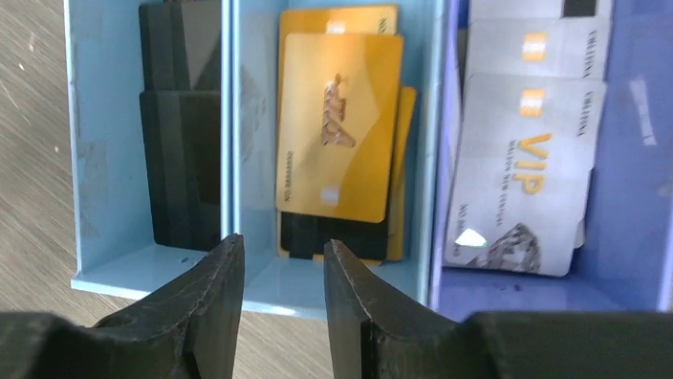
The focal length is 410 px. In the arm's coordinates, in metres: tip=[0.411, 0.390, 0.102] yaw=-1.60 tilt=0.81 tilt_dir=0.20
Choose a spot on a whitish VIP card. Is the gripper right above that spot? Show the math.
Whitish VIP card: at (517, 207)
Spot straight below the gripper: (310, 221)
Offset right in the image ~ 0.093 m
Offset up in the image ~ 0.011 m
Image right, in the arm's axes = (cos(yaw), sin(yaw)) = (cos(-1.60), sin(-1.60)) = (-0.029, -1.000)
Image up, in the arm's axes = (-sin(yaw), cos(yaw)) = (1.000, -0.029)
Move = offset right * image right + offset up * image up = 0.093 * (-0.029, -1.000) + 0.011 * (1.000, -0.029) = (0.008, -0.093) m
New position = tip + move = (0.411, 0.390) + (0.008, -0.093) = (0.419, 0.297) m
Distance to move = sqrt(0.008**2 + (-0.093)**2) = 0.093 m
Lined up (within 0.02 m)? 0.093 >= 0.02, so no
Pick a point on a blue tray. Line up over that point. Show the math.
Blue tray: at (618, 278)
Spot straight below the gripper: (310, 221)
Offset right in the image ~ 0.122 m
Offset up in the image ~ -0.012 m
Image right, in the arm's axes = (cos(yaw), sin(yaw)) = (cos(-1.60), sin(-1.60)) = (-0.029, -1.000)
Image up, in the arm's axes = (-sin(yaw), cos(yaw)) = (1.000, -0.029)
Move = offset right * image right + offset up * image up = 0.122 * (-0.029, -1.000) + (-0.012) * (1.000, -0.029) = (-0.016, -0.122) m
New position = tip + move = (0.411, 0.390) + (-0.016, -0.122) = (0.395, 0.268) m
Distance to move = sqrt((-0.016)**2 + (-0.122)**2) = 0.123 m
Lined up already (within 0.02 m)? 0.123 >= 0.02, so no
